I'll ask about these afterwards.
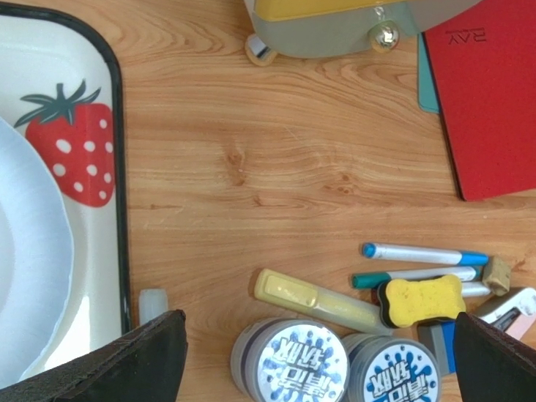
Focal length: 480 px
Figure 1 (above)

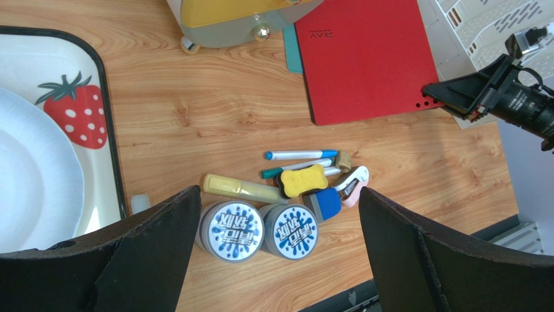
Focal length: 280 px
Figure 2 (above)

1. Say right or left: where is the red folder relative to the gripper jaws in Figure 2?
Right.
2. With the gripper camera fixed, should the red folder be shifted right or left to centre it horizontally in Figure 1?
Left.
